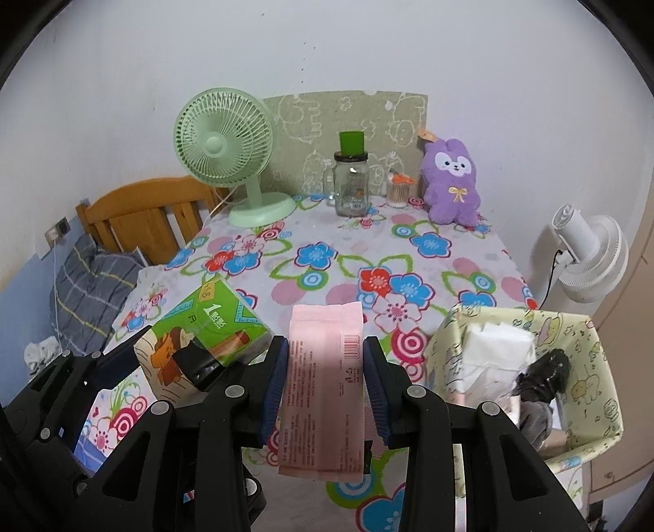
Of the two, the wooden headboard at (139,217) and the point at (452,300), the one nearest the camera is the point at (452,300).
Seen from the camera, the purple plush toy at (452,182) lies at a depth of 47 cm.
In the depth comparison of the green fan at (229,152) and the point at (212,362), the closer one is the point at (212,362).
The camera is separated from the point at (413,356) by 28 cm.
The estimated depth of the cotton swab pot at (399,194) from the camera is 56 cm.
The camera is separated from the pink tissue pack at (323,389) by 11 cm.
